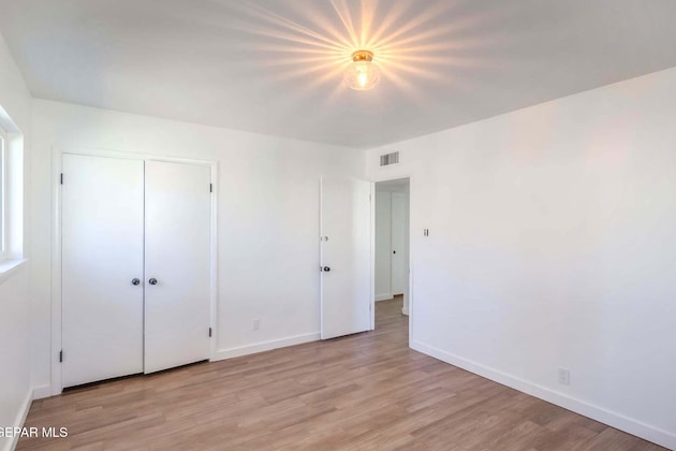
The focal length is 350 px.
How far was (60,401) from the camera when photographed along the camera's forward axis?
9.63 feet

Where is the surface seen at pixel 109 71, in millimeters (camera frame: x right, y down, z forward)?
(-1604, -1083, 2441)

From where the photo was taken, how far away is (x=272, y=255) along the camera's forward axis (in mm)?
4215

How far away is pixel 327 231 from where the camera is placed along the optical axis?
181 inches

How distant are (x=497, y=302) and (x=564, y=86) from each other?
195cm

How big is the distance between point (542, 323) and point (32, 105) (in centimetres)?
475

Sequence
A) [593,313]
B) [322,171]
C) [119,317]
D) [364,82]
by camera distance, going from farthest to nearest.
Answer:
[322,171] → [119,317] → [593,313] → [364,82]

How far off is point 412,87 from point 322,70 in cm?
74

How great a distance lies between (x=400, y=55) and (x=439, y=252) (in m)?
2.38

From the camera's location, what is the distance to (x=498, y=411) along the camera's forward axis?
9.26 feet

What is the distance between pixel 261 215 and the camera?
4.13m

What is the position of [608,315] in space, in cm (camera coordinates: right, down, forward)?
(205, 68, 266)

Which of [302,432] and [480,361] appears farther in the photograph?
[480,361]

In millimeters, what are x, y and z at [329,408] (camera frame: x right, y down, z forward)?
(-66, 1484, 2843)

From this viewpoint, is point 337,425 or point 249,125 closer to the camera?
point 337,425

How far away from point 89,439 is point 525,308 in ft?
11.7

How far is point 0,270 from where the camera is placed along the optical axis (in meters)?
2.06

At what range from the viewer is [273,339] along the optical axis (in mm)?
4220

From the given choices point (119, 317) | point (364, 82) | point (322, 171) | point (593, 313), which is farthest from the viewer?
point (322, 171)

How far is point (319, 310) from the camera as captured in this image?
180 inches

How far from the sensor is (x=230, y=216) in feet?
12.9

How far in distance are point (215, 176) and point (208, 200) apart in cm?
27

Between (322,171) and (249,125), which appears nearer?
(249,125)
